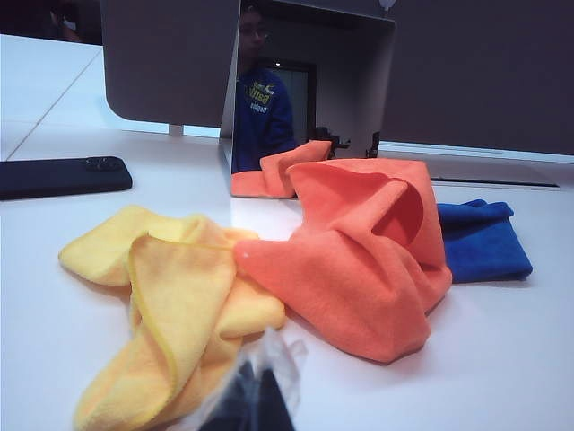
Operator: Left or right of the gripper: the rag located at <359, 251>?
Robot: Right!
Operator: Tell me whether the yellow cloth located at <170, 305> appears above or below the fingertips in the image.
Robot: The yellow cloth located at <170, 305> appears above the fingertips in the image.
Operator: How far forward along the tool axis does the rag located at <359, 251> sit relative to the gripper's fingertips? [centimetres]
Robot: Close to 20.5 cm.
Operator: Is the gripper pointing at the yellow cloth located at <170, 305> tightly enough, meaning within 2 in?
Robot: no
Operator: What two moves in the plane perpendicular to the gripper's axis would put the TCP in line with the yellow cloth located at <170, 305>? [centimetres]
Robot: Move the gripper 7.7 cm to the left and 10.9 cm down.
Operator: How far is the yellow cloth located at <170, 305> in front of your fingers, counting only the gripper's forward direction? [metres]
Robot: 0.149 m more.
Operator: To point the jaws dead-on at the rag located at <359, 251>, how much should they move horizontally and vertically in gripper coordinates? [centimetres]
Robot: To center the rag located at <359, 251> on the tool axis, the gripper moves 5.8 cm to the right and 10.1 cm down.
